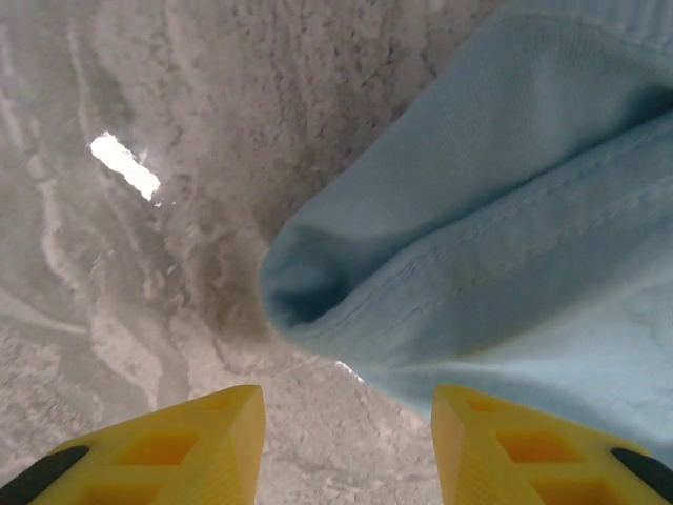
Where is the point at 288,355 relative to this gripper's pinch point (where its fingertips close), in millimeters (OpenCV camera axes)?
(-15, -9, 12)

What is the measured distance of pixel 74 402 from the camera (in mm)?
107

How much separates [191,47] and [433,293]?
0.066m

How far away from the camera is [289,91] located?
0.074 metres

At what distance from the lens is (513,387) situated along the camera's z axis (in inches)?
4.43

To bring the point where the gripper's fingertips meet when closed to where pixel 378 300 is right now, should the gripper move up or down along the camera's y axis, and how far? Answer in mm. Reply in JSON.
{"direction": "up", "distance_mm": 25}

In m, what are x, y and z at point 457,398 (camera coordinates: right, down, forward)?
(0.023, 0.029, 0.081)

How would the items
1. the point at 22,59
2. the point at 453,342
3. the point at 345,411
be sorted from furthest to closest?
1. the point at 345,411
2. the point at 453,342
3. the point at 22,59

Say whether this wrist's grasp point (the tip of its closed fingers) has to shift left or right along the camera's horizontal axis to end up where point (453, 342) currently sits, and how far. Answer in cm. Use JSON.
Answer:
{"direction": "right", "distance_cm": 2.4}

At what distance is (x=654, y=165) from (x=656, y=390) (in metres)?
0.076

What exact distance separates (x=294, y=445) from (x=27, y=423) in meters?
0.072

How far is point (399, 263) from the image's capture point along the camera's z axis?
0.087m

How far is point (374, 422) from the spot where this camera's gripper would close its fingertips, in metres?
0.032

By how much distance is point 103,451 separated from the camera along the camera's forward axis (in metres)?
0.063

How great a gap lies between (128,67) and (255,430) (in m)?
0.073

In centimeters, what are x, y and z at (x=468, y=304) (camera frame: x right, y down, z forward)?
(2.8, 1.1, 9.1)

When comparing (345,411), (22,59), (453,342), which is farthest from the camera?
(345,411)

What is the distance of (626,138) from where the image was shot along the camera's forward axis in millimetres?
80

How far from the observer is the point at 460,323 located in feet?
0.304

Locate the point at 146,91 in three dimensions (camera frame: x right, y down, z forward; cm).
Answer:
(-3.4, -2.9, 7.2)

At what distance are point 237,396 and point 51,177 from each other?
56mm

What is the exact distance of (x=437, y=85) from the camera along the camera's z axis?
0.075m

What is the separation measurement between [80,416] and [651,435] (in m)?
0.172

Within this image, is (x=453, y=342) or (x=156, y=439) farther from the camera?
(x=453, y=342)

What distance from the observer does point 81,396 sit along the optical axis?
0.349ft

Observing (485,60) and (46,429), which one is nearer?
(485,60)

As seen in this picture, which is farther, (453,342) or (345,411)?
(345,411)
